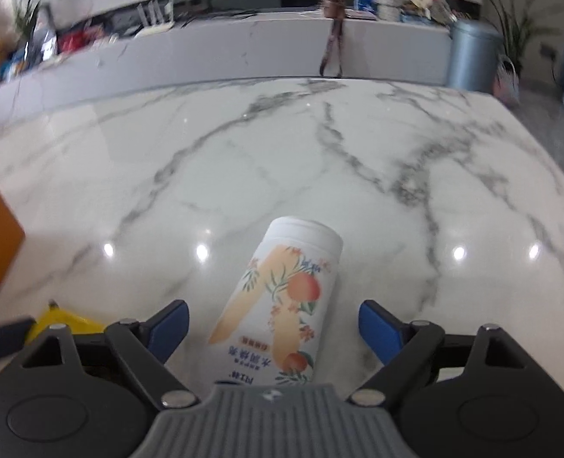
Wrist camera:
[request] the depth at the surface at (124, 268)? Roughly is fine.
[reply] Measured from the camera, the surface at (124, 268) is 186 millimeters away.
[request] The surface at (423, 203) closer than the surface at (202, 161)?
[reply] yes
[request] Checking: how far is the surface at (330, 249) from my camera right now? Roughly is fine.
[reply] From the look of it, the surface at (330, 249) is 158 millimeters from the camera.
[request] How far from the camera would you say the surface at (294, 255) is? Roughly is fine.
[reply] The distance from the camera to the surface at (294, 255) comes out to 153 millimeters.
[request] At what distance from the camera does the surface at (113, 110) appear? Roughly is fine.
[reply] The camera is separated from the surface at (113, 110) by 366 millimeters.
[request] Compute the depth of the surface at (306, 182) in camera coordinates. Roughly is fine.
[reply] The surface at (306, 182) sits 236 millimeters from the camera.
